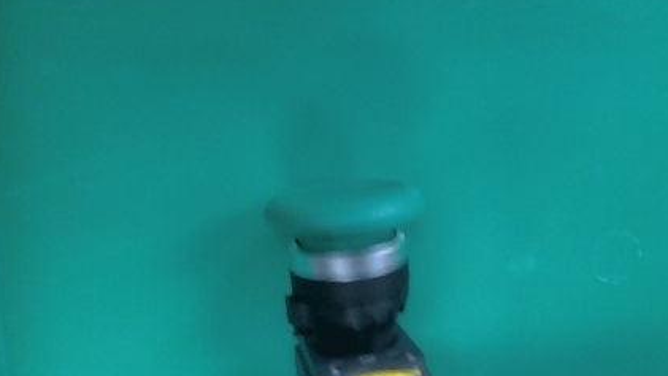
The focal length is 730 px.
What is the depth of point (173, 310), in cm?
20.0
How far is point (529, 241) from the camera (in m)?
0.219
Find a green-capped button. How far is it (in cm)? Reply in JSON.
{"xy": [332, 214], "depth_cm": 18.2}
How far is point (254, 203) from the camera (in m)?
0.201
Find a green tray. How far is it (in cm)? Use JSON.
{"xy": [113, 37], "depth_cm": 18.6}
